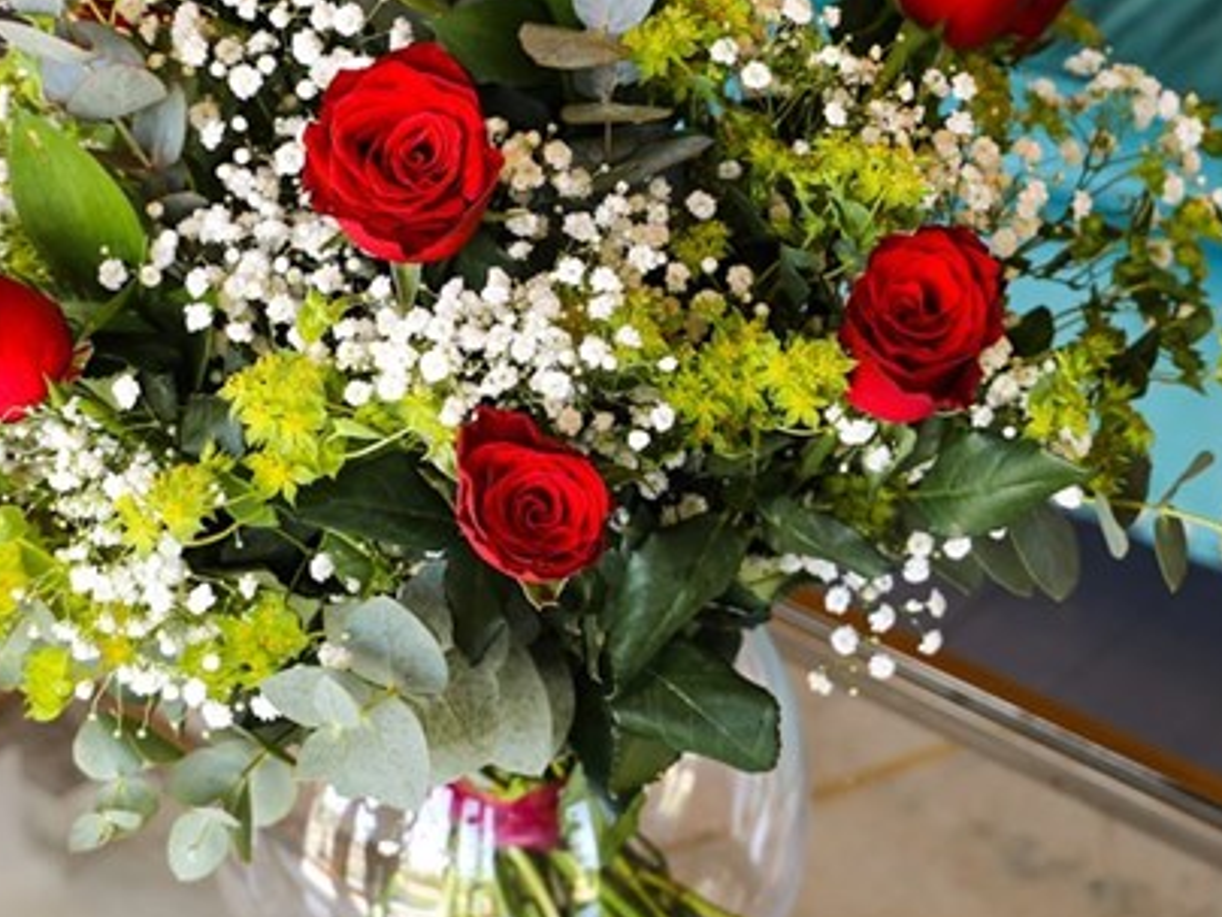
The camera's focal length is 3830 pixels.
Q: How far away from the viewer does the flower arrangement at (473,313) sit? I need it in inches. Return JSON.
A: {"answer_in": 42.5}
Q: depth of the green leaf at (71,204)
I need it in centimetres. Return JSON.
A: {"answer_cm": 112.2}
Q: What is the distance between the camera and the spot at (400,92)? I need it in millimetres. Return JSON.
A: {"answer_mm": 1056}
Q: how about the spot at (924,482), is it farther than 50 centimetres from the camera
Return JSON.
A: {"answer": true}
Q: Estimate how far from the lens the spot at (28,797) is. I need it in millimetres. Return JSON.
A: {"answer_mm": 1510}
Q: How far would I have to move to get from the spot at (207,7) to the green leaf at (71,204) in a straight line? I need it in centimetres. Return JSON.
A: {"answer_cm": 8.0}
